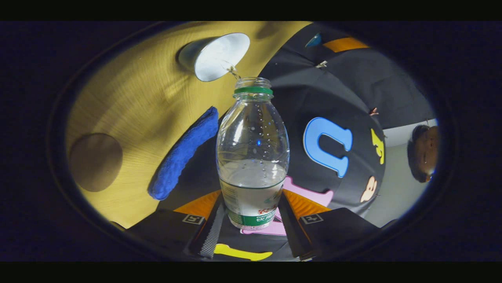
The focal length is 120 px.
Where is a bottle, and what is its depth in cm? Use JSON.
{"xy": [253, 157], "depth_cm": 8.9}
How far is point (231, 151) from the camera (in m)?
0.092
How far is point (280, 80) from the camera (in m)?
0.518
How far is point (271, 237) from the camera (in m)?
0.333
